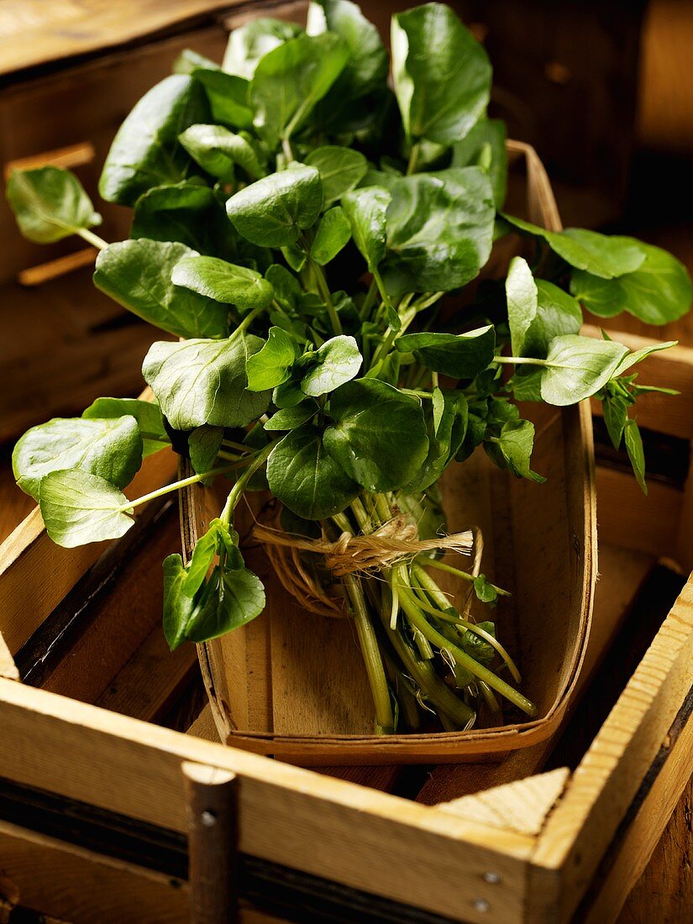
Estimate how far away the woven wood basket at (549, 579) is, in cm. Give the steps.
Opposite edges: (196, 649), (586, 645)
True size ≈ 14.8 cm
Size in pixels = √((586 − 196)² + (649 − 645)²) = 390 px
Focal length ≈ 2280 px
Distance = focal length × true size / size in pixels = 2280 × 14.8 / 390 = 86.5 cm
